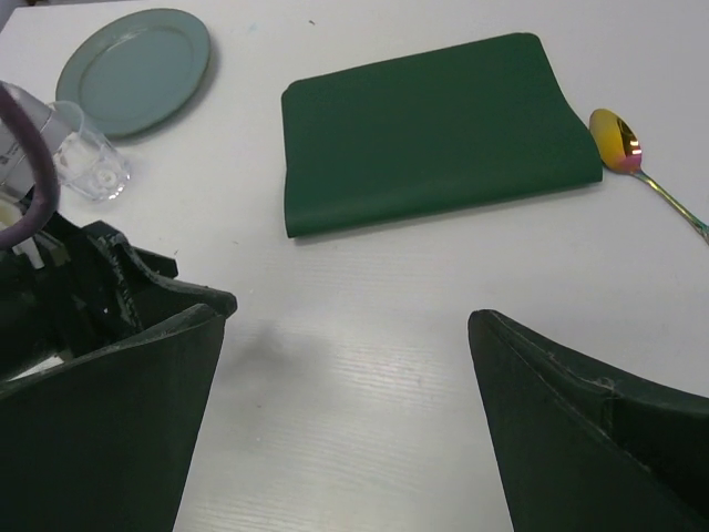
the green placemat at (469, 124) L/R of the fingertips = right
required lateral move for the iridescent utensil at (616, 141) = right
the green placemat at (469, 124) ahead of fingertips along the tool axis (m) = 0.325
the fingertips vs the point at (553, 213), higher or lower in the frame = lower
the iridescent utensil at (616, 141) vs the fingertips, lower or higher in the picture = higher
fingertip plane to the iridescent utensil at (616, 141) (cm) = 26.4
